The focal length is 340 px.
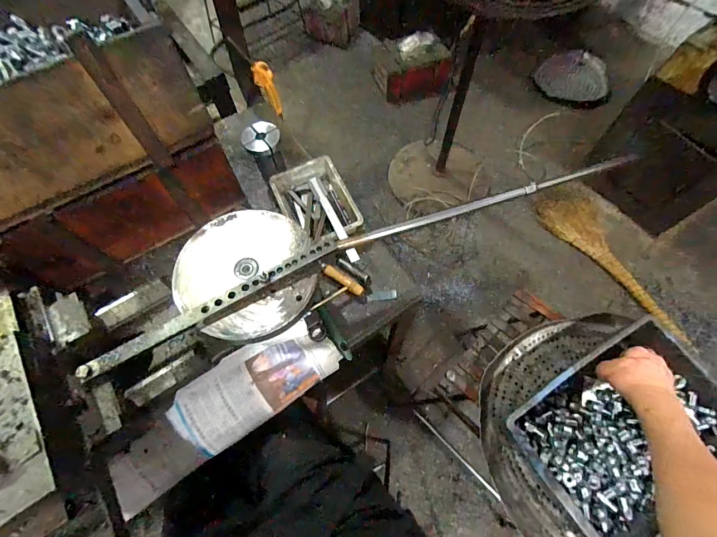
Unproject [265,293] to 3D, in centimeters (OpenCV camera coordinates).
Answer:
(-12.0, 3.2, 44.5)

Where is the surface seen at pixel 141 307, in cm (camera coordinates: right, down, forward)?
(-29.9, 5.4, 47.3)

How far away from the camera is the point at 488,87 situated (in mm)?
1766

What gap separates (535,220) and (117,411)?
1577mm

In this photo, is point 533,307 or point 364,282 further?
point 533,307

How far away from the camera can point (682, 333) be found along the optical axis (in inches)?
49.24

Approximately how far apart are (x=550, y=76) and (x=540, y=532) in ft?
6.71

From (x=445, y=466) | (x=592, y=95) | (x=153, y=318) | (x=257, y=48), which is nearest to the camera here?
(x=153, y=318)

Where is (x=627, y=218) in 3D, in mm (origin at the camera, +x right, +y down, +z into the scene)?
(1163, -215, 1488)

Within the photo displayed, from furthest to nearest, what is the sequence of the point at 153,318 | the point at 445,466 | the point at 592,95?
the point at 592,95 > the point at 445,466 > the point at 153,318

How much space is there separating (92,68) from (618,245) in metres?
1.86

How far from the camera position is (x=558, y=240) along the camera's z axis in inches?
57.65

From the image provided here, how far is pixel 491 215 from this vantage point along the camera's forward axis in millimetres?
1502

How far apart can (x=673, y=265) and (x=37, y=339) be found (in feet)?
6.26

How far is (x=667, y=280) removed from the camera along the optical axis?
1384 millimetres

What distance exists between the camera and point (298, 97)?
1.91m

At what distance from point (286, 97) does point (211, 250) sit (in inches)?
66.69

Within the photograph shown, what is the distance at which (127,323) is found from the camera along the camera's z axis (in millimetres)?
471

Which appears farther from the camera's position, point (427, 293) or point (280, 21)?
point (280, 21)

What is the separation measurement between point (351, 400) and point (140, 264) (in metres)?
0.81

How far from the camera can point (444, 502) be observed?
1067mm

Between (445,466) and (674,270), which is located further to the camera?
(674,270)

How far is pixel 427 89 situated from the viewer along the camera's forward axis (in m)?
1.83
